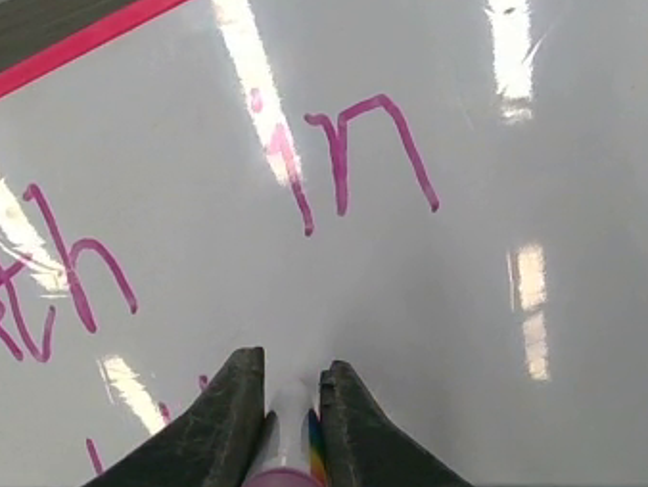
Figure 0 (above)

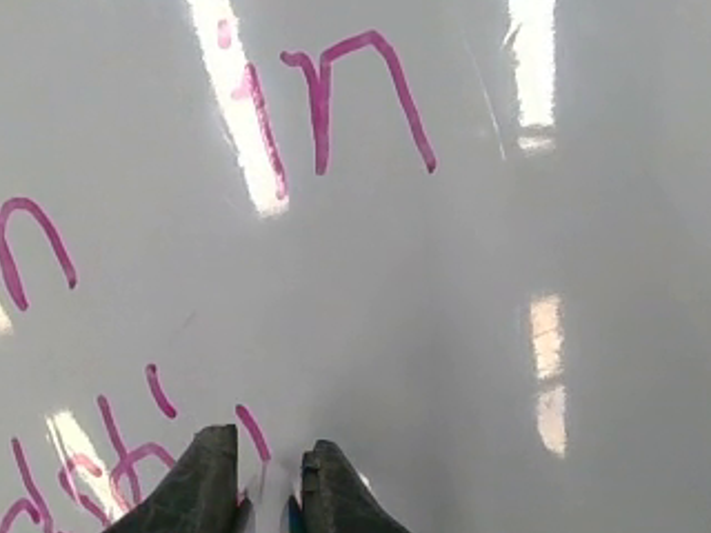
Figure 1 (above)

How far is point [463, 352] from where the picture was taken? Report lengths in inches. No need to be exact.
about 8 in
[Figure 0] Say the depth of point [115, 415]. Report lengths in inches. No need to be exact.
about 8 in
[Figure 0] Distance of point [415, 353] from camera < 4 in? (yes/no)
no
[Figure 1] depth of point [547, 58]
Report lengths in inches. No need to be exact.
about 8 in
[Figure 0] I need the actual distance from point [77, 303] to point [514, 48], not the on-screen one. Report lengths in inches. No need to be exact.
about 5 in
